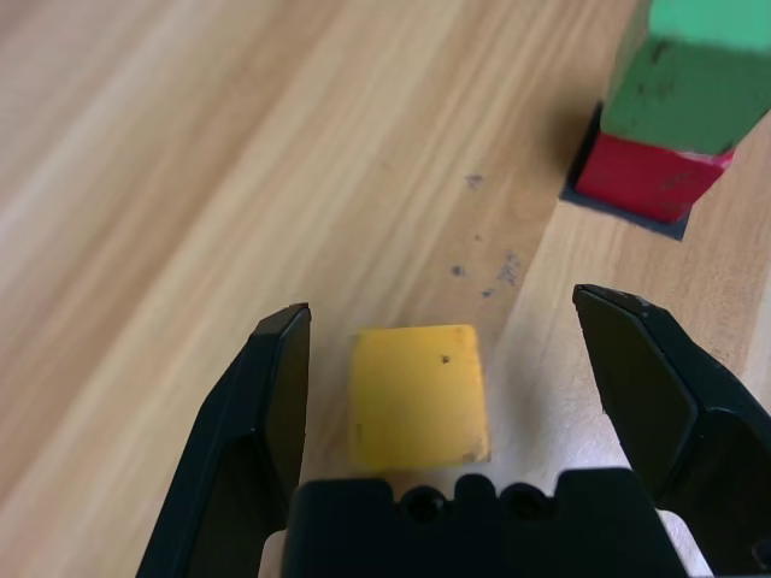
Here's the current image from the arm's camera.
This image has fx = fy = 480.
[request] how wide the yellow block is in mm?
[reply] ~38 mm
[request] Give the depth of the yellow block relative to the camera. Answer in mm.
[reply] ~134 mm
